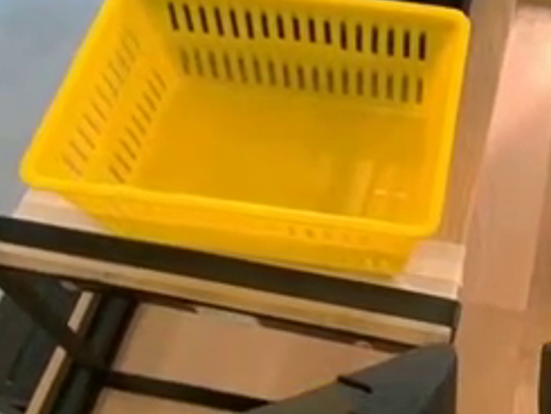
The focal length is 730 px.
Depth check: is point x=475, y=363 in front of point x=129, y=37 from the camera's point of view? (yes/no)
no

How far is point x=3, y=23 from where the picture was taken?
approximately 2164 mm

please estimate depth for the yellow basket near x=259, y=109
approximately 370 mm

